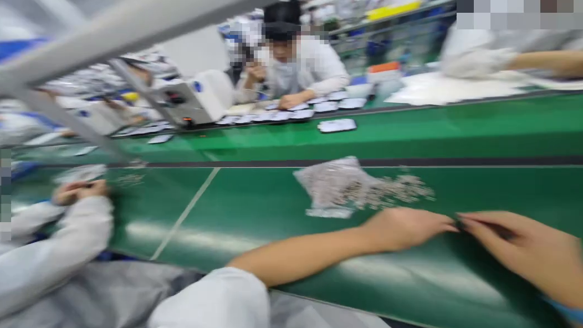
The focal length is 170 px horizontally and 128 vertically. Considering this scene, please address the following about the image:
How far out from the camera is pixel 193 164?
1202 millimetres

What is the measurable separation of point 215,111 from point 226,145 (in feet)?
0.987

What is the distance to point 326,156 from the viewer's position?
125.0 cm

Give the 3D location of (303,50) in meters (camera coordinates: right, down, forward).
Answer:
(0.060, -0.779, 0.904)

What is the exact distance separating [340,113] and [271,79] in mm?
495

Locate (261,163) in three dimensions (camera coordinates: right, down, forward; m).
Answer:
(-0.225, -0.005, 1.273)

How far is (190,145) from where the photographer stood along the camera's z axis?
3.435ft

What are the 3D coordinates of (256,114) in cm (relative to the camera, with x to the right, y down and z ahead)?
(-18.1, -33.8, 87.4)

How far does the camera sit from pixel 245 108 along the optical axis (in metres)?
0.957

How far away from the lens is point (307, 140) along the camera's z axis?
3.724 feet

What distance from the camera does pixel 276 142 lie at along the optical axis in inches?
44.12

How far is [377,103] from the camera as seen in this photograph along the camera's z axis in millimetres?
728

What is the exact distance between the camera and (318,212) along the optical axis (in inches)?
15.75

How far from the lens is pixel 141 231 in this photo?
0.517 m
